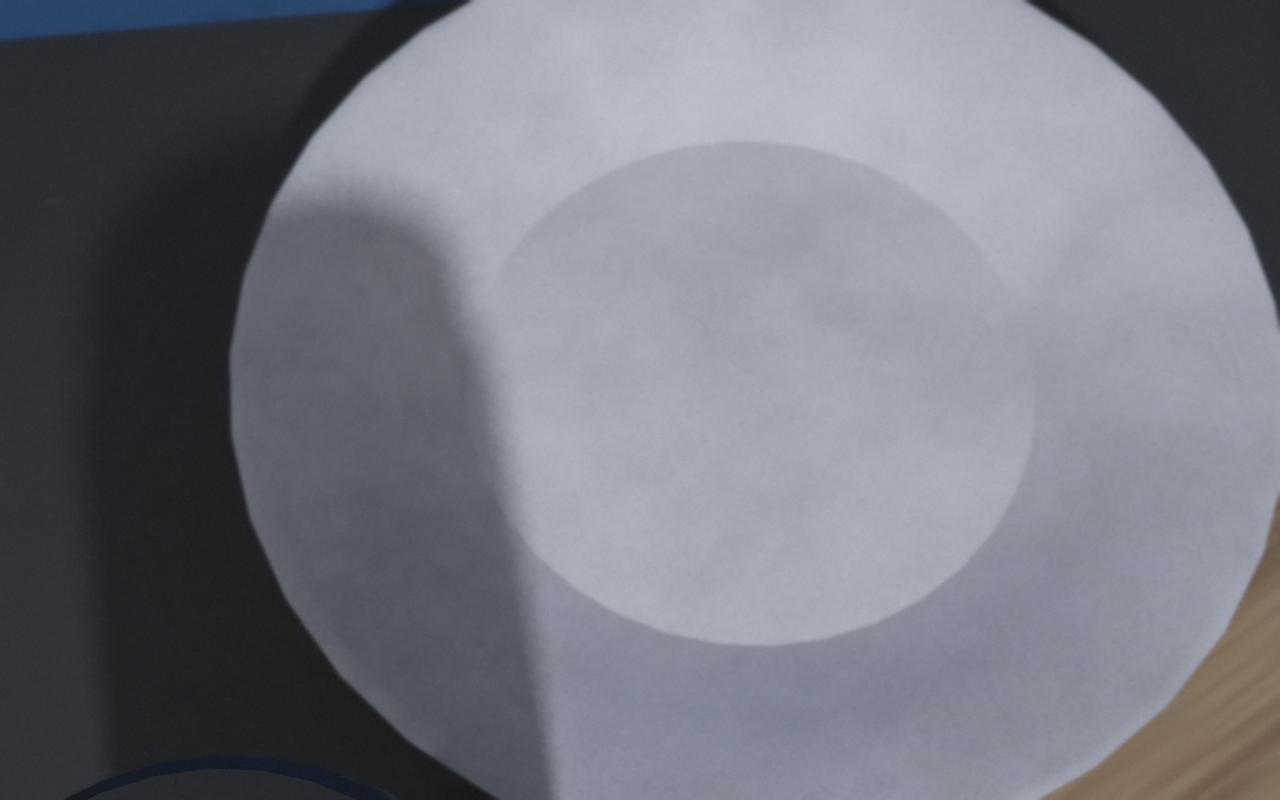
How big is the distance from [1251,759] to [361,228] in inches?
8.03

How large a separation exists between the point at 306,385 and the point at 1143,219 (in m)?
0.175

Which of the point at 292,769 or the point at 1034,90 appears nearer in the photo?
the point at 292,769

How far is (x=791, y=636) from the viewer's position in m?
0.302

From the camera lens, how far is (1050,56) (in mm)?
344

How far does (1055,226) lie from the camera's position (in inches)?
13.25

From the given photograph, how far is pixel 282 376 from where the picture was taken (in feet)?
1.023

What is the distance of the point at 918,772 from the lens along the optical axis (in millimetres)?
276

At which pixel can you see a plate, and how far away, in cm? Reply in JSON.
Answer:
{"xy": [758, 399], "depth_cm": 32.5}

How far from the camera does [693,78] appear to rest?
356mm

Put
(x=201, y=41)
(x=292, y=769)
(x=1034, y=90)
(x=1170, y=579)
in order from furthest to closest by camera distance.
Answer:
(x=201, y=41)
(x=1034, y=90)
(x=1170, y=579)
(x=292, y=769)

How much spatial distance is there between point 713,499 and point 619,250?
0.202 ft

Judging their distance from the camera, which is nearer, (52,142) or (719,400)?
(719,400)

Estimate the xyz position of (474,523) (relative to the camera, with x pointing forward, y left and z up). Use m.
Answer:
(0.311, 0.033, -0.024)

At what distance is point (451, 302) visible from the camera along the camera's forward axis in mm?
334

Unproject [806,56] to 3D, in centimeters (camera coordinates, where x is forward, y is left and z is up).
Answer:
(35.5, -3.7, 7.7)

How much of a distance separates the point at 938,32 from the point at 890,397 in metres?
0.086

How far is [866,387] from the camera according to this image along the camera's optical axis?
1.070ft
